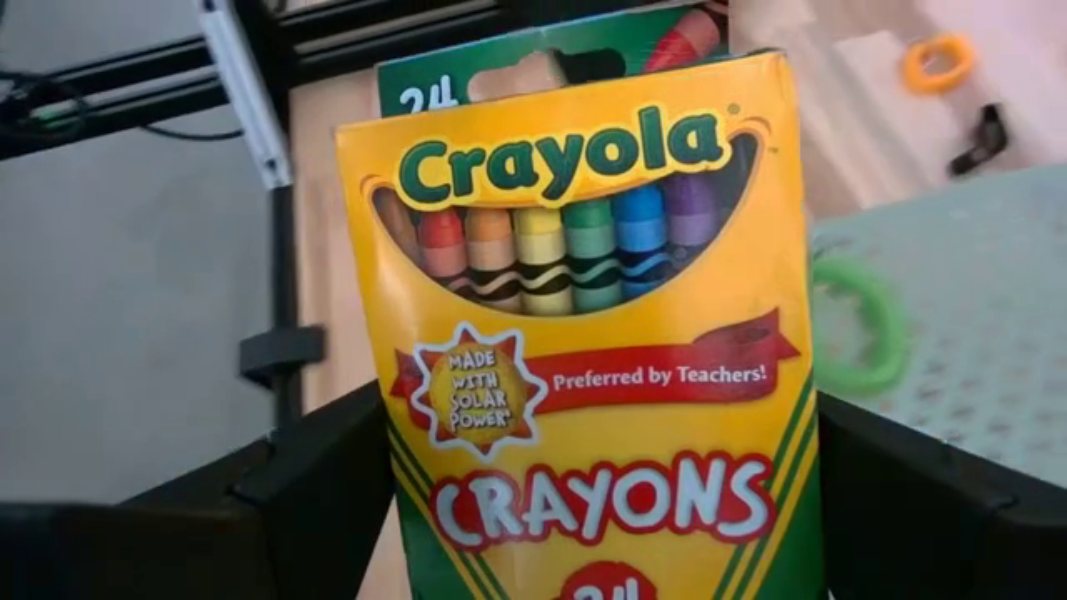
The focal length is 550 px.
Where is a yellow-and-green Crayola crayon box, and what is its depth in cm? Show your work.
Position in the image: (582, 334)
Opposite edges: (371, 336), (809, 298)
Size in the image = √((809 - 371)² + (336 - 298)²) = 440 px
Actual size ≈ 6.5 cm
Distance = focal length × actual size / size in the image = 550 × 6.5 / 440 = 8.1 cm
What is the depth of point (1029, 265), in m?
0.20
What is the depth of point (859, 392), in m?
0.18
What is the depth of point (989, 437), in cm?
17.9
